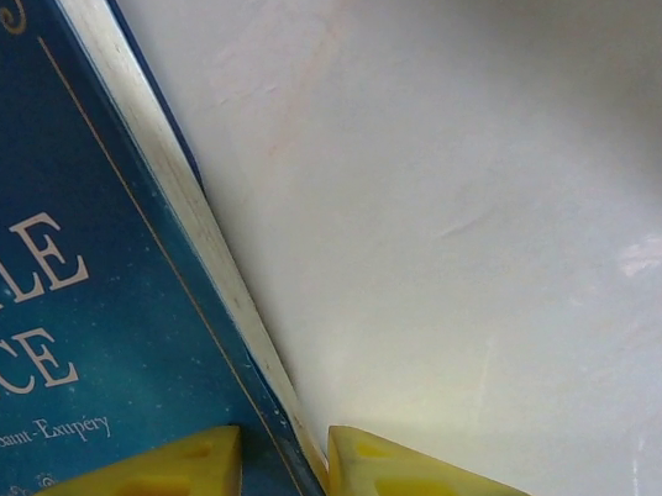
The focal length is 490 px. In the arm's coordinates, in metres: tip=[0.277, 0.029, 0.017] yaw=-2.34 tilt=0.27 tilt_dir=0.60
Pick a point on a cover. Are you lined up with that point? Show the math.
Cover: at (10, 227)
Where the gripper would land: (284, 448)
Offset right in the image ≈ -0.048 m
Offset up in the image ≈ 0.043 m
Image right, in the arm's axes = (cos(yaw), sin(yaw)) = (cos(-2.34), sin(-2.34)) = (-0.696, -0.718)
Image up, in the arm's axes = (-sin(yaw), cos(yaw)) = (0.718, -0.696)
Move = offset right * image right + offset up * image up = -0.048 * (-0.696, -0.718) + 0.043 * (0.718, -0.696) = (0.064, 0.005) m
Target = tip + move = (0.277, 0.029) + (0.064, 0.005) = (0.341, 0.034) m
Distance to move = sqrt(0.064^2 + 0.005^2) = 0.064 m
Lined up (within 0.02 m)? 0.064 >= 0.02, so no
